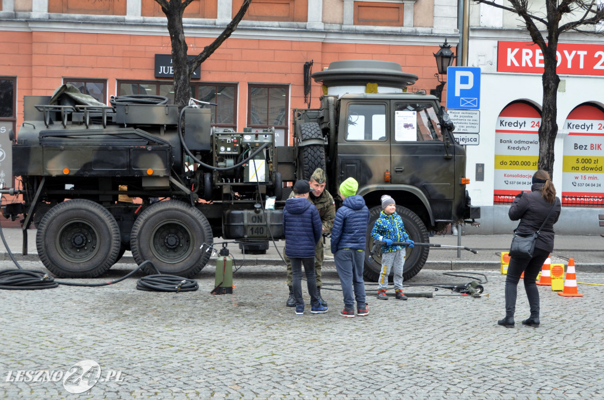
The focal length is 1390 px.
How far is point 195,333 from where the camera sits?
13347 millimetres

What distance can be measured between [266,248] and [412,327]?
674cm

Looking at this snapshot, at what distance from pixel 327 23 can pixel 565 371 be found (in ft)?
82.0

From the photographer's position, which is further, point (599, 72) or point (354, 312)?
point (599, 72)

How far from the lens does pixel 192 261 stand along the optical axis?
19790 millimetres

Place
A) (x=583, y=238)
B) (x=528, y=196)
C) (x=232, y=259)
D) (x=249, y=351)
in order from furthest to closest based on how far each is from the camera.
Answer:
(x=583, y=238) → (x=232, y=259) → (x=528, y=196) → (x=249, y=351)

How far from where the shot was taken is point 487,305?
1676cm

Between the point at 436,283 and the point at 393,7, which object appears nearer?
the point at 436,283

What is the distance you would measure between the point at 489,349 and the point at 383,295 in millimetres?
5066

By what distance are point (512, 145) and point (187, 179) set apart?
1727cm

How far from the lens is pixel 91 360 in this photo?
11.2 m

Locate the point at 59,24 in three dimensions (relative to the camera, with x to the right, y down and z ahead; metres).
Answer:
(-5.92, -4.29, 33.89)

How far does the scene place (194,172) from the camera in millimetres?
20636

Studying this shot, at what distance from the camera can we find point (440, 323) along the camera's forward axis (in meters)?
14.6

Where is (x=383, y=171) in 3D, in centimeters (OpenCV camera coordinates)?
(120, -41, 2027)

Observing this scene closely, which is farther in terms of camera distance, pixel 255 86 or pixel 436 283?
pixel 255 86

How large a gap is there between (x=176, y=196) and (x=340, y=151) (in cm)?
254

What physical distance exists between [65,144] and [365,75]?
19.1 feet

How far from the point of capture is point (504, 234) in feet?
116

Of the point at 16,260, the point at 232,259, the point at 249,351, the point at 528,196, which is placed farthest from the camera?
the point at 16,260

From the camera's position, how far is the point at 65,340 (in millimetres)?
12509

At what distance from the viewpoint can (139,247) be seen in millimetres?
19621

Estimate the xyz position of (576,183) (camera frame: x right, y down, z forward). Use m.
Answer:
(7.24, -0.43, 36.51)
